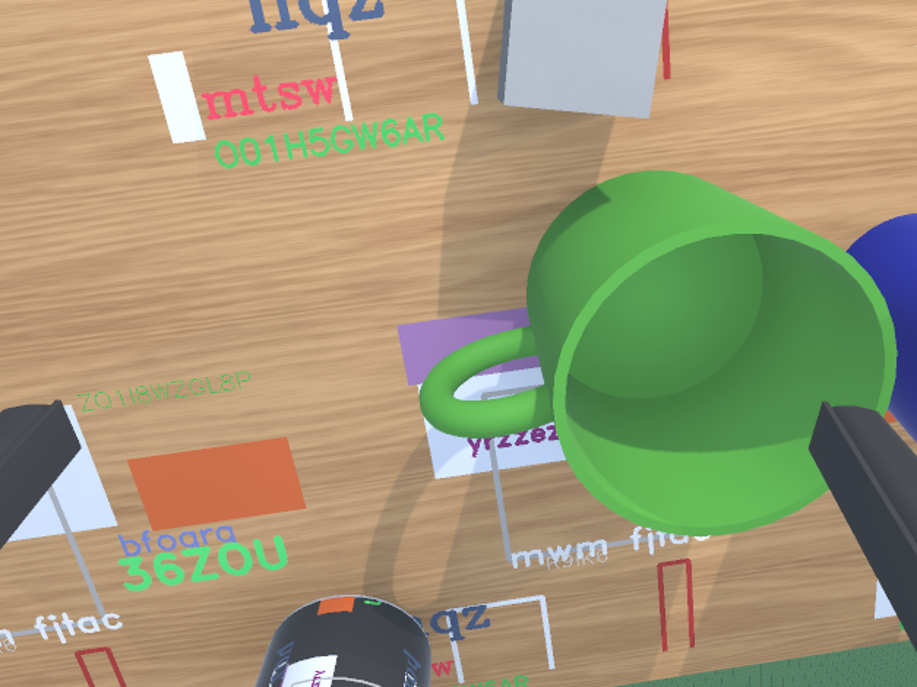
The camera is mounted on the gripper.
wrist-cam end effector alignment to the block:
2.7 centimetres right, 3.5 centimetres up
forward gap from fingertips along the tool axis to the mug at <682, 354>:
12.4 centimetres
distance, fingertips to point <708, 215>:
9.2 centimetres
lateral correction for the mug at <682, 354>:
Right
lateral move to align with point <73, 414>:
14.6 centimetres left
